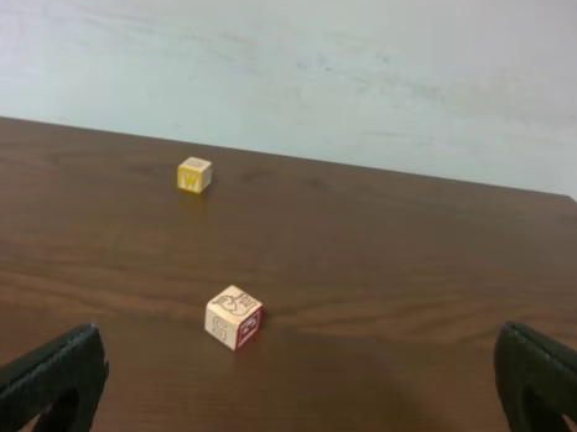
- The block at [232, 324] closer than 10 in to the fingertips?
- Yes.
